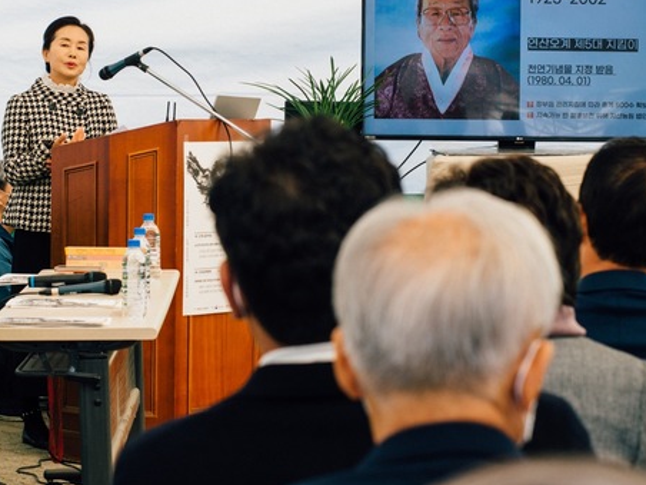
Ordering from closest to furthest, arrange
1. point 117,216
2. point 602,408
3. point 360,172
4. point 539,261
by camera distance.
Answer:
point 539,261
point 360,172
point 602,408
point 117,216

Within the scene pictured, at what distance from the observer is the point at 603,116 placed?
212 inches

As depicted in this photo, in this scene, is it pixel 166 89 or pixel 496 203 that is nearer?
pixel 496 203

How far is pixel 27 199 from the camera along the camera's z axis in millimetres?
4730

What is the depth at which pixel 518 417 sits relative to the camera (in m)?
0.95

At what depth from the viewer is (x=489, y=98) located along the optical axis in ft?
17.5

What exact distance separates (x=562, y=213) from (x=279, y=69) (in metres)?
4.20

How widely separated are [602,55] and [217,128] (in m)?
1.92

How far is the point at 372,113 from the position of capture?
17.2ft

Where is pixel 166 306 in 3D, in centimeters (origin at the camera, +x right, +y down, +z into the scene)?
(-40, 16, 321)

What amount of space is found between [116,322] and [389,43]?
8.68 ft

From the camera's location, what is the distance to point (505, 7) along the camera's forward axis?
17.4 feet

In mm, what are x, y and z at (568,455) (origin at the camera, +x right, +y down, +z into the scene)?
(241, 210, 1265)

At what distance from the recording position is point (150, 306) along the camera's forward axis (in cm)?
318

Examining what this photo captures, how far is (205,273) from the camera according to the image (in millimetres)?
4265

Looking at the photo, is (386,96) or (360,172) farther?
(386,96)

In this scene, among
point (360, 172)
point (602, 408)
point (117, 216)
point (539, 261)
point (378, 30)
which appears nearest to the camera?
point (539, 261)

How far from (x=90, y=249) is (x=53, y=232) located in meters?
0.82

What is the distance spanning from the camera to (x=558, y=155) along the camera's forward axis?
169 inches

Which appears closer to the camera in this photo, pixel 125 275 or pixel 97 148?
pixel 125 275

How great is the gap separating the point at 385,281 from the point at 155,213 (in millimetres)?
3349

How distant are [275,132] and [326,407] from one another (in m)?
0.34

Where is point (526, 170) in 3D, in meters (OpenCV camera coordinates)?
(0.29, -0.10, 1.82)
